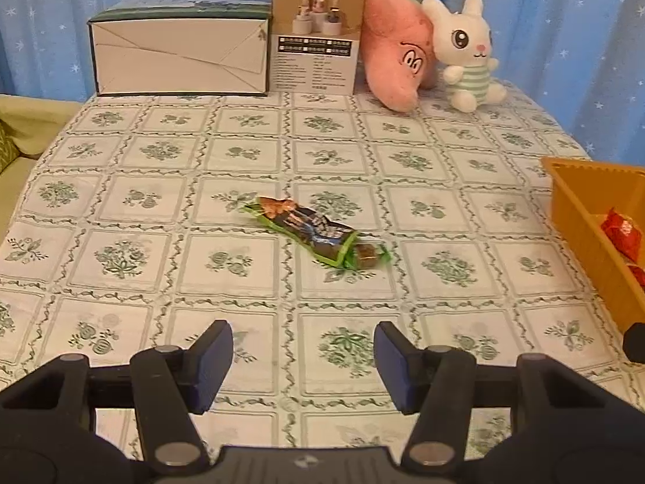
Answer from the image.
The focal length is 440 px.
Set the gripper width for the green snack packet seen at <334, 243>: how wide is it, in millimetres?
around 35mm
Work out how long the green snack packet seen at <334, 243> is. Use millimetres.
around 134mm
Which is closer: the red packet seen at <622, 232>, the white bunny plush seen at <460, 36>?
the red packet
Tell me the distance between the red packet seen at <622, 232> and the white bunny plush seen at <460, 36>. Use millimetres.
around 369mm
